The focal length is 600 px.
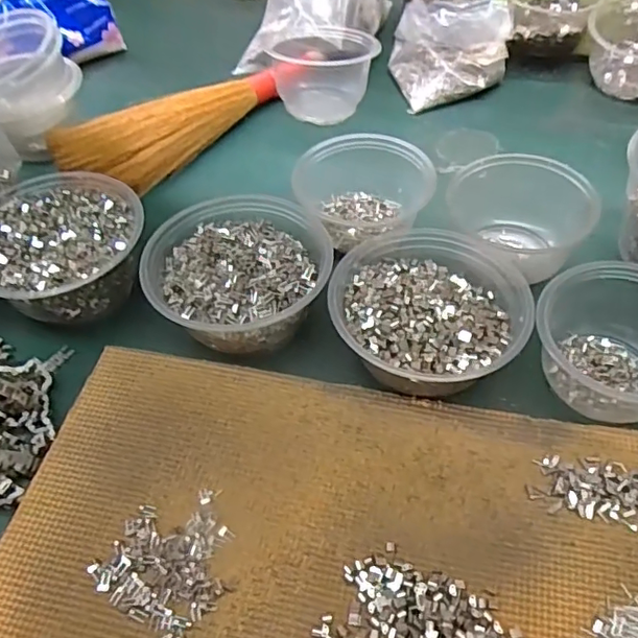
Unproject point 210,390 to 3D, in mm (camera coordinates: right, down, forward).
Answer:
(-77, 51, 428)

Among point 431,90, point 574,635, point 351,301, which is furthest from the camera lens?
point 431,90

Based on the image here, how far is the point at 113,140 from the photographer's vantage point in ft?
1.826

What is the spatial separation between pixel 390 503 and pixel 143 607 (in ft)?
0.510

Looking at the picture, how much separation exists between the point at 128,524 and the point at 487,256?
0.308m

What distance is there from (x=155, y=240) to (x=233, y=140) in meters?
0.224

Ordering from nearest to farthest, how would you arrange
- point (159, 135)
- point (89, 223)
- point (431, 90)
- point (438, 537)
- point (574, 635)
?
point (574, 635) < point (438, 537) < point (89, 223) < point (159, 135) < point (431, 90)

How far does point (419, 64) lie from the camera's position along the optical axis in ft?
2.229

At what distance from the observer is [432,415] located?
0.408m

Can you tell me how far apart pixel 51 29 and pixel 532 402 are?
0.528 metres

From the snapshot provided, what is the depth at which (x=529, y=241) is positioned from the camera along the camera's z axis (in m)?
0.516

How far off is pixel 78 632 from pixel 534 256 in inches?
16.67

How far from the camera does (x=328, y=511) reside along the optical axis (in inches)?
14.39

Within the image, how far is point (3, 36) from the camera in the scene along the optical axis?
0.675 m

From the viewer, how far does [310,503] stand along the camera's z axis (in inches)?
14.55

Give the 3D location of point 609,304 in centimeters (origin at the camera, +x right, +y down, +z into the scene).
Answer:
(20.4, -1.0, 41.9)

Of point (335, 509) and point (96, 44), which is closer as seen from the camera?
point (335, 509)

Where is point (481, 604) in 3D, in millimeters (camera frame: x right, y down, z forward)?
(91, 160, 324)

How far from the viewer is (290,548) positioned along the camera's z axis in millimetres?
351

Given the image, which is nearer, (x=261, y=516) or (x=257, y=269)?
(x=261, y=516)

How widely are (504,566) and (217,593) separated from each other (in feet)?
0.549

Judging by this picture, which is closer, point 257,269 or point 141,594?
point 141,594

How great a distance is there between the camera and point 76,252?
0.457 metres
